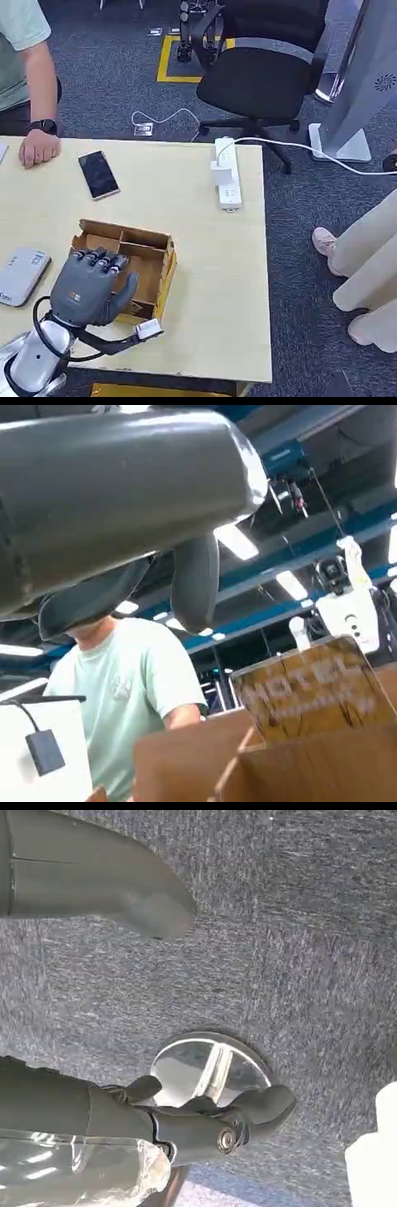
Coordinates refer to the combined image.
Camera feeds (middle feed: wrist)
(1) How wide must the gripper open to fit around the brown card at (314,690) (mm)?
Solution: About 38 mm
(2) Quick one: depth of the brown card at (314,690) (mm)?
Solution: About 155 mm
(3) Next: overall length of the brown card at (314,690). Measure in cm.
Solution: About 5.6 cm
